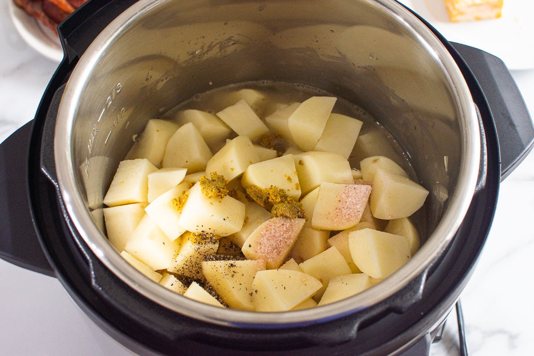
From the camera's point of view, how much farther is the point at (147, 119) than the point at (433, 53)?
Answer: That's about 9.9 cm.
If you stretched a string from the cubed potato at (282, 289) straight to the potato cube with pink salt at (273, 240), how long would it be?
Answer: Approximately 3.7 cm.
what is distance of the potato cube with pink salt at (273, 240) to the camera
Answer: Maybe 41.7 cm.
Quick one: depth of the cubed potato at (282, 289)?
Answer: That's 39.0 cm.
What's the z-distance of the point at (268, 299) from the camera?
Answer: Roughly 39.0 cm.
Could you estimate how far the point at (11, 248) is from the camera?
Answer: 38.4 cm or so.
